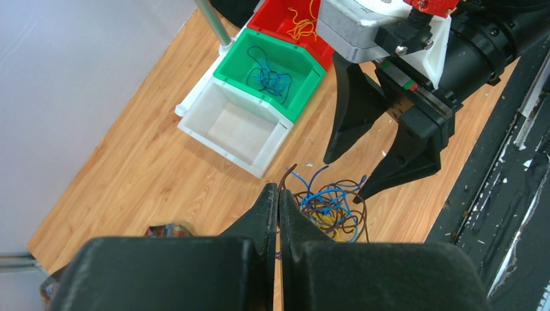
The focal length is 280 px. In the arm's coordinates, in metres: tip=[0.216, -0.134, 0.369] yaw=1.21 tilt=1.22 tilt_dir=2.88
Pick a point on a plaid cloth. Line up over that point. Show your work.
Plaid cloth: pixel (172, 230)
Where the gripper would land: (339, 237)
Offset right in the image: about -0.301 m
Offset up in the image: about 0.009 m
Image right, in the arm's axes = (cos(yaw), sin(yaw)) = (cos(1.21), sin(1.21)) = (0.353, 0.936)
Image up, in the arm's axes = (-sin(yaw), cos(yaw)) = (-0.936, 0.353)
Move = offset right * image right + offset up * image up = -0.301 * (0.353, 0.936) + 0.009 * (-0.936, 0.353) = (-0.115, -0.279) m
Target = tip + move = (0.216, -0.134) + (-0.115, -0.279) = (0.101, -0.413) m
Length of the move = sqrt((-0.115)^2 + (-0.279)^2) = 0.302 m
Lined up before moving (within 0.02 m)? 0.302 >= 0.02, so no
